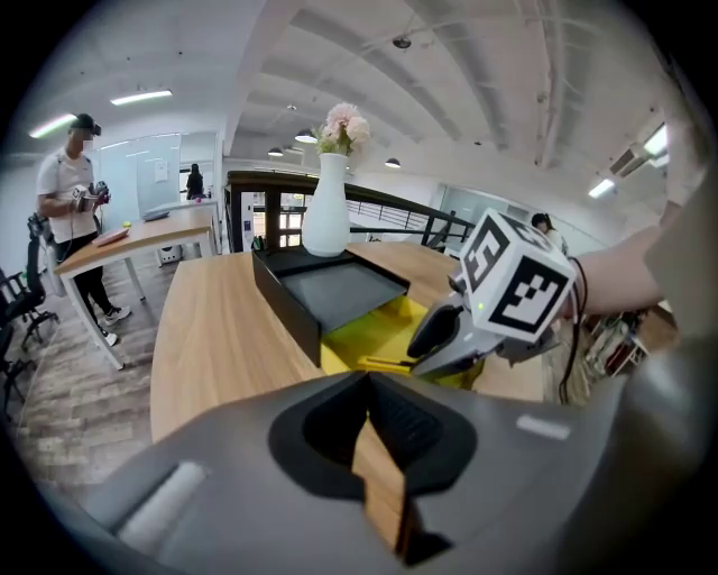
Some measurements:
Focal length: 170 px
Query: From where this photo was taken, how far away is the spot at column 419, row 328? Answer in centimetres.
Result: I'd say 22.1 centimetres.
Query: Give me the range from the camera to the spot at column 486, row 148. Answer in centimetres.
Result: That's 371.8 centimetres.
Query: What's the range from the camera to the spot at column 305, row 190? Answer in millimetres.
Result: Somewhere near 667 millimetres.
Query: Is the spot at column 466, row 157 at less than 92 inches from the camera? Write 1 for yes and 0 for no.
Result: 0
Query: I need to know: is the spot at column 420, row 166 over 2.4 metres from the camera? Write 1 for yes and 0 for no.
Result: 1
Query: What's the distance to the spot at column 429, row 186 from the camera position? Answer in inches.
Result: Looks like 210.6 inches.
